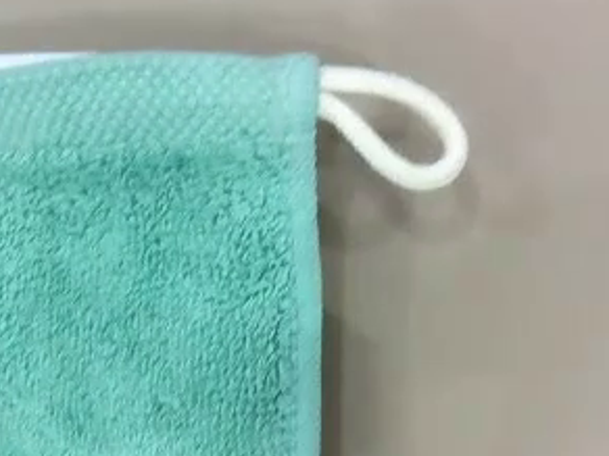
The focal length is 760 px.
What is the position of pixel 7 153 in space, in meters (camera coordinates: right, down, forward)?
(-0.065, -0.017, 0.157)

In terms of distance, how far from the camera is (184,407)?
16.4cm

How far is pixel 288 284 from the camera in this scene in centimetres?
15.7

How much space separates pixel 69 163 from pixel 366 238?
0.066 metres

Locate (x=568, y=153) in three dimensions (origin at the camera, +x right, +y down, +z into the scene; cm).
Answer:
(5.8, -1.7, 16.0)

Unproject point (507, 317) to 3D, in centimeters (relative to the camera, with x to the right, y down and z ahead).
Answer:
(4.6, 1.9, 16.6)

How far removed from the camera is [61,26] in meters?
0.167

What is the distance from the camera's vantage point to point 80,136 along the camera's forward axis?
0.504ft

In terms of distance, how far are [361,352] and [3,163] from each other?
0.091 metres

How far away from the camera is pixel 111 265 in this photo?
0.161 meters

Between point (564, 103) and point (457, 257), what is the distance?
1.63 inches

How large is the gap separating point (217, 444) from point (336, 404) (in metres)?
0.029

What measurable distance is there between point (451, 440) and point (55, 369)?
9.4 centimetres

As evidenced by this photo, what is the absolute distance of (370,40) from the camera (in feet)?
0.529

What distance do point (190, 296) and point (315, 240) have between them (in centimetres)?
2.9

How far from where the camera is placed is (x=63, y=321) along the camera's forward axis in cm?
16.5

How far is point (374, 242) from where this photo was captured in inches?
6.56

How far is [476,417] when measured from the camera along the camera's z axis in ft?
0.555
